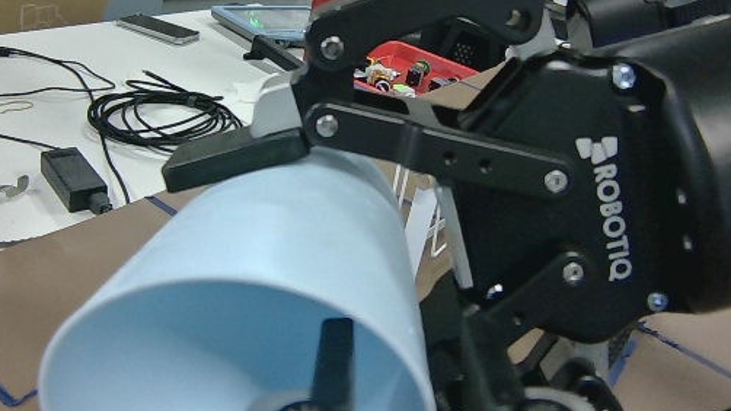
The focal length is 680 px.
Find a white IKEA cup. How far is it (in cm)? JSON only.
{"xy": [200, 333], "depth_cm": 17.7}
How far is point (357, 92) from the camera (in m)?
0.18
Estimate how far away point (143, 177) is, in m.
0.90
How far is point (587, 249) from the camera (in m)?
0.17
